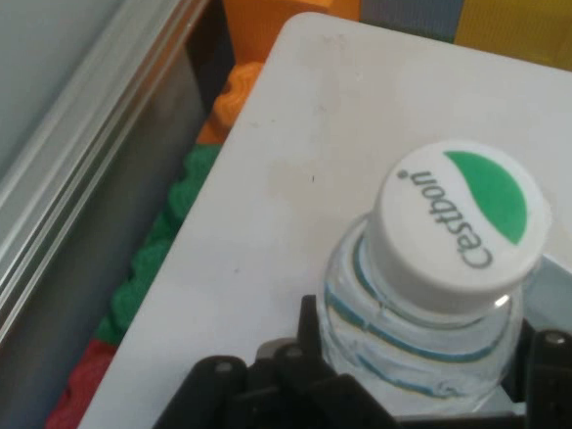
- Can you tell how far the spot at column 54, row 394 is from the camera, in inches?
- Its depth is about 31.1 in.
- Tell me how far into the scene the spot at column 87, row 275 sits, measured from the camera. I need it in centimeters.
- Maybe 80.7 cm.
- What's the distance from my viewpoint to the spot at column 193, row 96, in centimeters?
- It's 102.6 cm away.
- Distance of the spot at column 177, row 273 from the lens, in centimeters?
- It's roughly 49.6 cm from the lens.
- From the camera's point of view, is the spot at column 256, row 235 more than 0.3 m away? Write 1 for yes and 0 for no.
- 1
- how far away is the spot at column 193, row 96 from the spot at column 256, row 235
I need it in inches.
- That's roughly 22.8 in.
